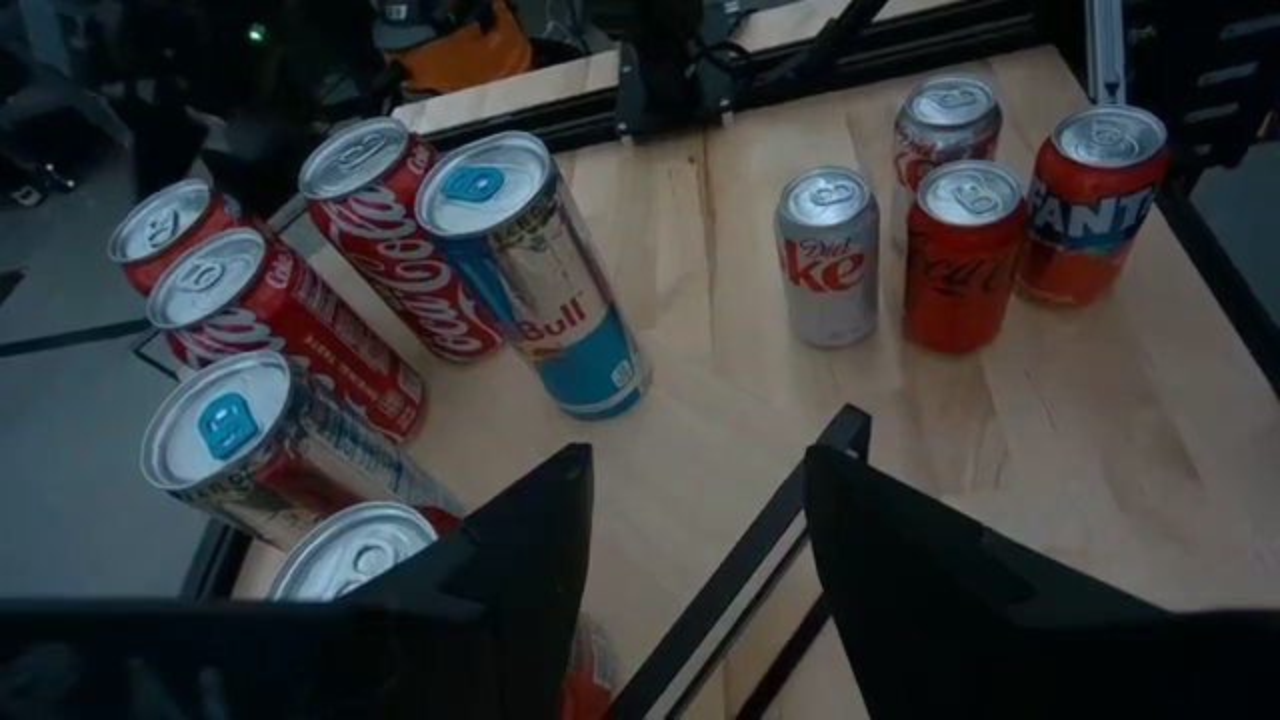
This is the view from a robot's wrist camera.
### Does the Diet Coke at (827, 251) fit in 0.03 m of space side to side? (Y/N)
N

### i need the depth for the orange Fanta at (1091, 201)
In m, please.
About 0.367 m.

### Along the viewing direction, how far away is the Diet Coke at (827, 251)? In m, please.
0.393 m.

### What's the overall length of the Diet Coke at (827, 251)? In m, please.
Approximately 0.128 m.

